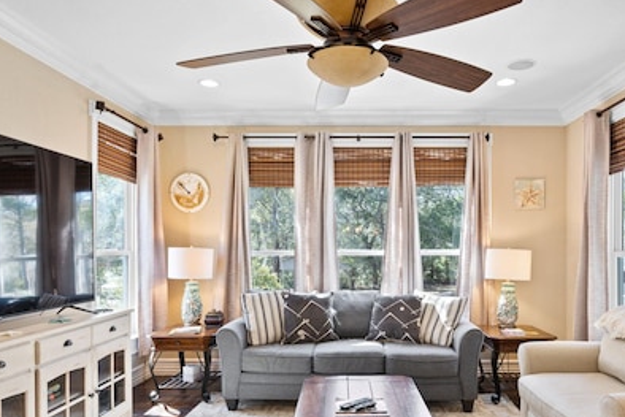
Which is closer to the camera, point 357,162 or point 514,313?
point 514,313

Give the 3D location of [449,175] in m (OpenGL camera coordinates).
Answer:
(1.41, 0.33, -4.82)

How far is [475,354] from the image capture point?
3587 millimetres

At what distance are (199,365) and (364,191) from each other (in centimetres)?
242

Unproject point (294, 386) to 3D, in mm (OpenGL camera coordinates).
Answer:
(-137, -1419, -3742)

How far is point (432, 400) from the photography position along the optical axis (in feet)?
12.0

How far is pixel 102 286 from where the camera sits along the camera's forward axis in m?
4.31

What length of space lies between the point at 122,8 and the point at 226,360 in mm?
2535

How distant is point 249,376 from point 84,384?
1.27 meters

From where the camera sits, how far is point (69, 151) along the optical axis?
12.1 ft

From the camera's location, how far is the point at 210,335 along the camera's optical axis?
4143 mm

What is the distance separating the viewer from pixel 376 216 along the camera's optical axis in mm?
4925

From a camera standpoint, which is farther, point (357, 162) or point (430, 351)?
point (357, 162)

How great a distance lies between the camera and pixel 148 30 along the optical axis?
10.5 ft

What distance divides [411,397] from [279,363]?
4.51 feet

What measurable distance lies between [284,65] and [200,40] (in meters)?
0.66

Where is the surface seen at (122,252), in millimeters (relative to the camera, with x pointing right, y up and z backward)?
(-1705, -419, -4516)

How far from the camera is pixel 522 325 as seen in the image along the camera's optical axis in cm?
451

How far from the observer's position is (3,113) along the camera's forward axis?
3108mm

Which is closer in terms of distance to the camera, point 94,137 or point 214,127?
point 94,137

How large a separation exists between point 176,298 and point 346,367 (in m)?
2.11
